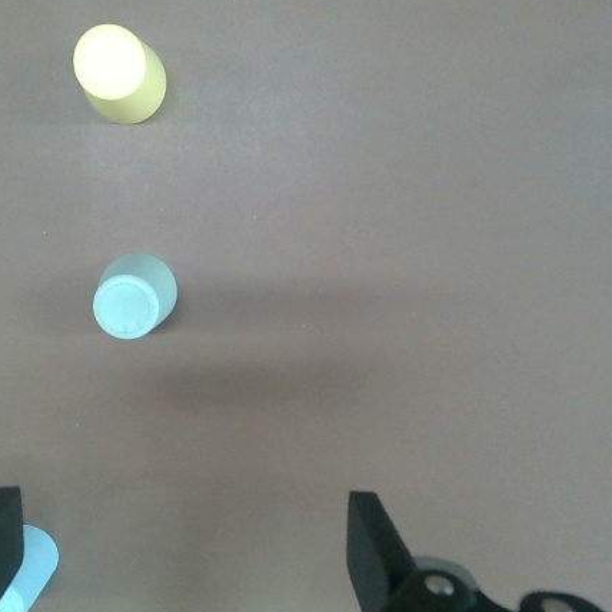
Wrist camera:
Input: Determine the physical width of the yellow cup seen at (119, 72).
Output: about 61 millimeters
Input: Where along the depth axis is the blue cup seen at (139, 292), counting from the camera?
Output: about 466 millimeters
